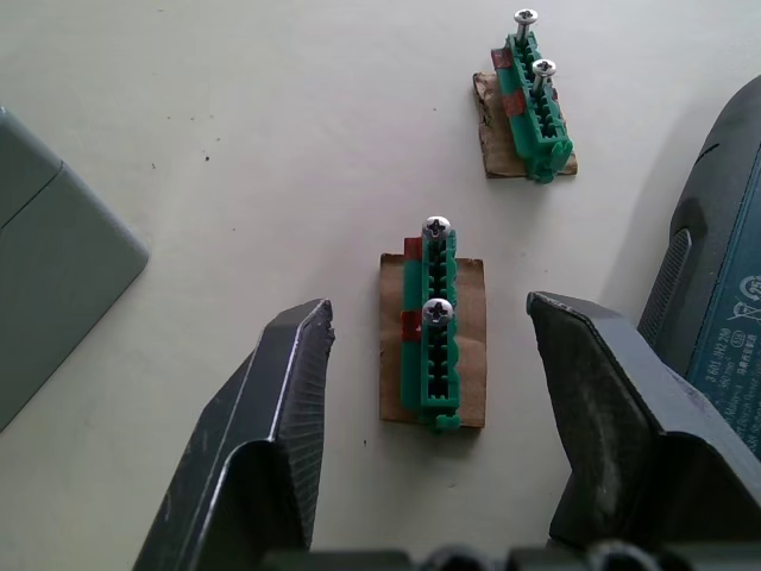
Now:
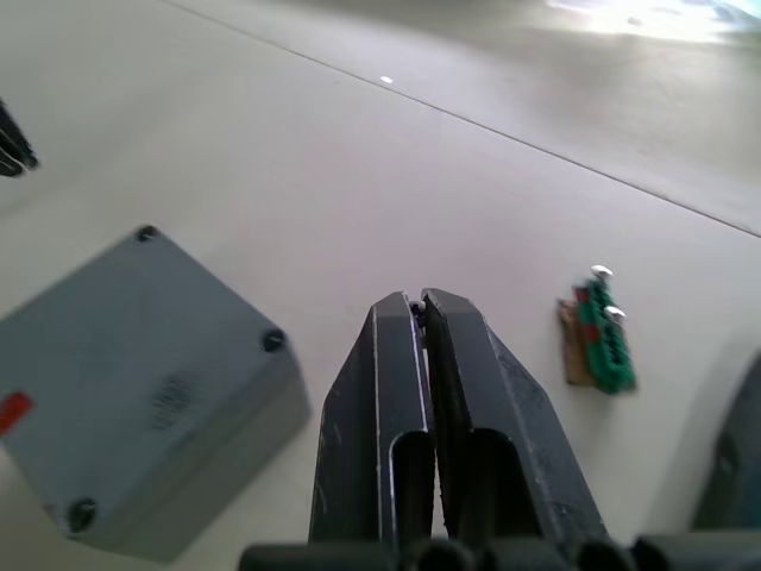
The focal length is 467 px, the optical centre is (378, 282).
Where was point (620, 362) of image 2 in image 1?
[553, 133]
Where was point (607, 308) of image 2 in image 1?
[533, 65]
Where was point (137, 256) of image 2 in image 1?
out of view
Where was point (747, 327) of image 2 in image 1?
[709, 83]
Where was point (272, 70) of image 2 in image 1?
out of view
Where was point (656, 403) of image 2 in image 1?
[600, 186]
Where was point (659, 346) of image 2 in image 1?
[602, 118]
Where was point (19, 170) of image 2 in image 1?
out of view
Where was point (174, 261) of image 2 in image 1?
out of view
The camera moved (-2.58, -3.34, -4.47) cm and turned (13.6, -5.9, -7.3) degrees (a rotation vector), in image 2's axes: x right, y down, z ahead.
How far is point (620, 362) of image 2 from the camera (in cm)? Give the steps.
Same point in image 1: (553, 133)
Lens distortion: small
Corrected for the turn = (553, 133) rotated by (-13.6, 5.9, 7.3) degrees = (613, 271)
Shift in y = 271 − 362 = -91 px
Pixels from centre = 271 − 282 = -11 px
Depth = (focal length × move down − pixels from centre × move ahead) / shift = (467 × (-3.34) − (-11) × (-4.47)) / (-91) = (-1559.78 − 49.17) / (-91) = -1608.95 / (-91) = 17.7 cm
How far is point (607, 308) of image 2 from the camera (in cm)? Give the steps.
Same point in image 1: (533, 65)
Lens distortion: small
Corrected for the turn = (533, 65) rotated by (-13.6, 5.9, 7.3) degrees = (594, 205)
Shift in y = 205 − 308 = -103 px
Pixels from centre = 205 − 282 = -77 px
Depth = (focal length × move down − pixels from centre × move ahead) / shift = (467 × (-3.34) − (-77) × (-4.47)) / (-103) = (-1559.78 − 344.19) / (-103) = -1903.97 / (-103) = 18.5 cm
